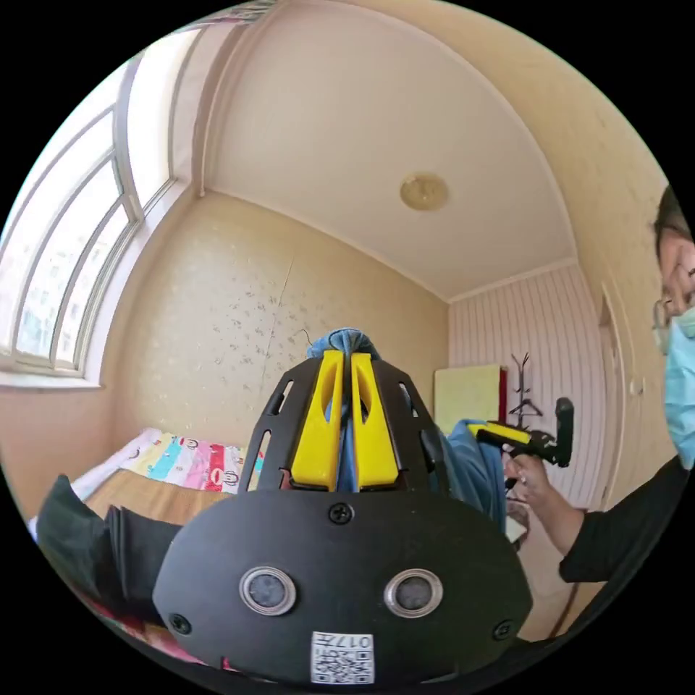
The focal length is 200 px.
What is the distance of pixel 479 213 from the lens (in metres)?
2.325

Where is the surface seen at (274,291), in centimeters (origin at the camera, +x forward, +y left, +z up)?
(279.0, 113.9, 93.2)

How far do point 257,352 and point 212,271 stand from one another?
1.350m

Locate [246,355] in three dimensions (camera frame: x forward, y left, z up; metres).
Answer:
(2.486, 1.386, -0.002)

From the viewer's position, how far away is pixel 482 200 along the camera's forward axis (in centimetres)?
208.5

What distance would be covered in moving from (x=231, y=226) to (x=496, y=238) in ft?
14.443

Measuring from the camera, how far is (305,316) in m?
3.006

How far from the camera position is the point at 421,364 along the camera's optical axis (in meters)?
4.172

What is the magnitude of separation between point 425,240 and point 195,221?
12.719 feet

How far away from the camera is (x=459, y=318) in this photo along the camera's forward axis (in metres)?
4.623

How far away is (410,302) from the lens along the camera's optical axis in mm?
4244

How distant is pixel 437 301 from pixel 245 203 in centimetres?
464.2

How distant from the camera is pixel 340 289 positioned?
3.379 meters

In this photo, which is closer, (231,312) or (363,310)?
(231,312)

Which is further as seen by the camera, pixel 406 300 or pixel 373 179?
pixel 406 300

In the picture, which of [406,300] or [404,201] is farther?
[406,300]

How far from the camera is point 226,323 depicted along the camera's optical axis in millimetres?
2385

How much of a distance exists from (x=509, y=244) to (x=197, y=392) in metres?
5.377

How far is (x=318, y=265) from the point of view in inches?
126.33

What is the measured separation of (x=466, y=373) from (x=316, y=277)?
3372 millimetres

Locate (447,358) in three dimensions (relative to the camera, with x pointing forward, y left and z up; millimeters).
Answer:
(4656, -2347, -91)
